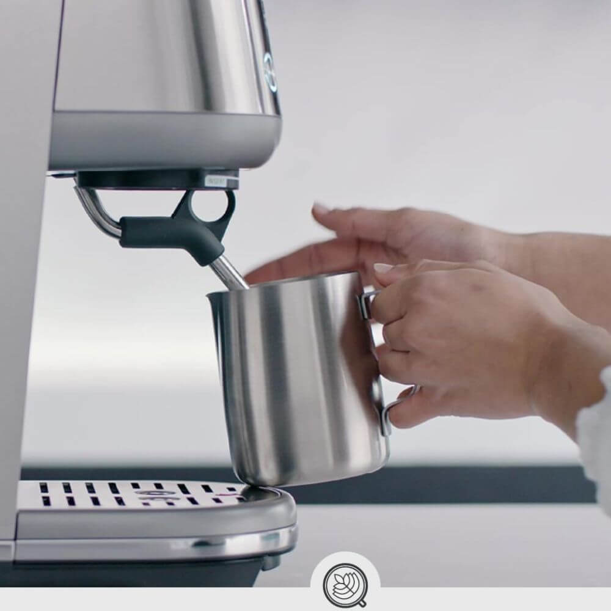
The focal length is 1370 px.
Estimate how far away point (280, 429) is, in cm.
66.6
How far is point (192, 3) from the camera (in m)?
0.655
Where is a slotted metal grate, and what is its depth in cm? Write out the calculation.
Pixel: (127, 495)
Edges: (19, 495), (241, 495)
Size in pixels = 241 − 19 = 222 px
Physical size ≈ 11.3 cm
Depth = focal length × physical size ÷ size in pixels = 1370 × 11.3 ÷ 222 = 69.7 cm
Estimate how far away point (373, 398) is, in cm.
68.9
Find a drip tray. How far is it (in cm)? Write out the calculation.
Pixel: (153, 522)
Edges: (18, 522), (294, 522)
Size in pixels = 294 − 18 = 276 px
Physical size ≈ 13.2 cm
Depth = focal length × physical size ÷ size in pixels = 1370 × 13.2 ÷ 276 = 65.5 cm
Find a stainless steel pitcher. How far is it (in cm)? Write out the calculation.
Pixel: (299, 382)
Edges: (283, 281), (318, 481)
Size in pixels = √((318 − 283)² + (481 − 281)²) = 203 px
Physical size ≈ 9.9 cm
Depth = focal length × physical size ÷ size in pixels = 1370 × 9.9 ÷ 203 = 66.8 cm
